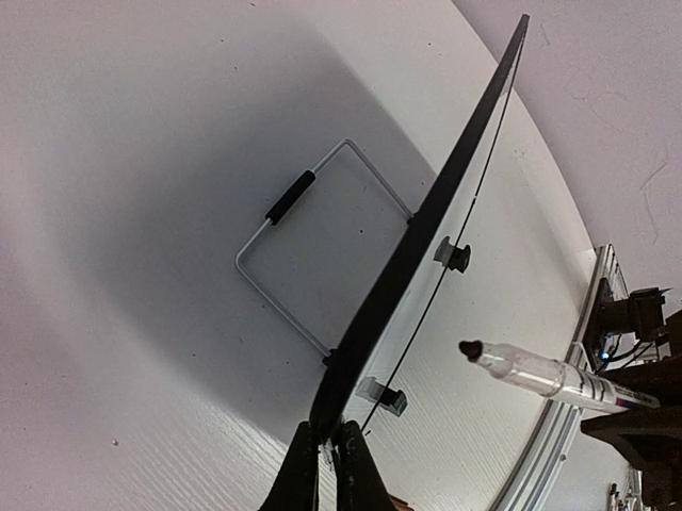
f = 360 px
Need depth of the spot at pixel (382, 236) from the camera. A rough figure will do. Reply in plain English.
From the lens, the spot at pixel (382, 236) is about 32cm away.
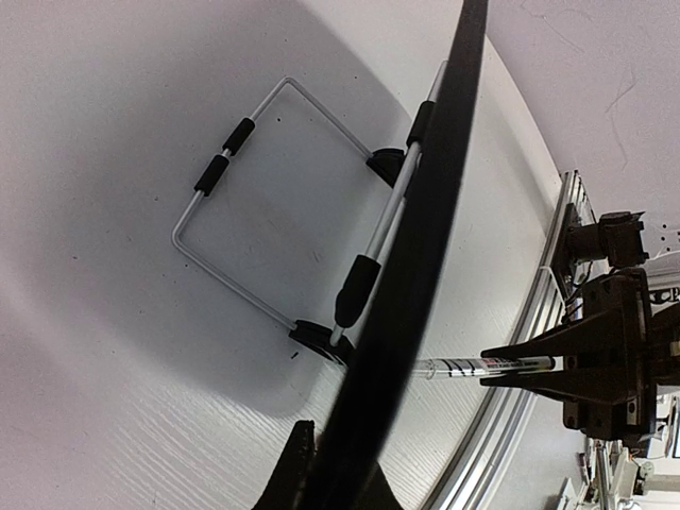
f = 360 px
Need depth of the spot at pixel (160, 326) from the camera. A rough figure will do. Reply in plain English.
From the lens, the spot at pixel (160, 326) is about 18cm away.
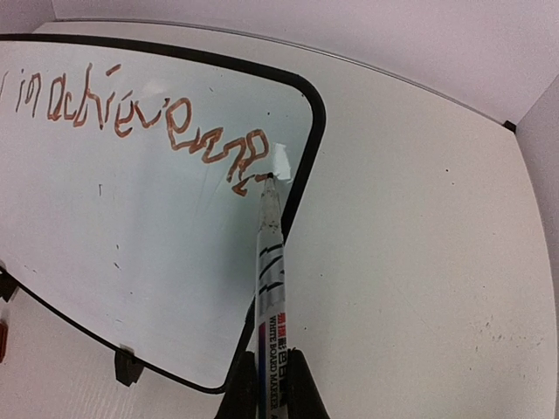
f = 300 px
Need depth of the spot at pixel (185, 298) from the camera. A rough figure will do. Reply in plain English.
From the lens, the spot at pixel (185, 298) is about 17cm away.
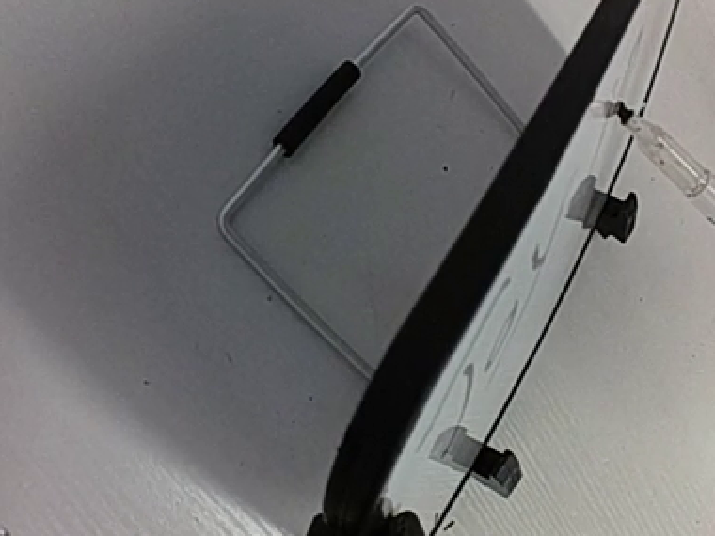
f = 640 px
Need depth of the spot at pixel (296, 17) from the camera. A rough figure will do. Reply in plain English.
From the lens, the spot at pixel (296, 17) is about 28cm away.
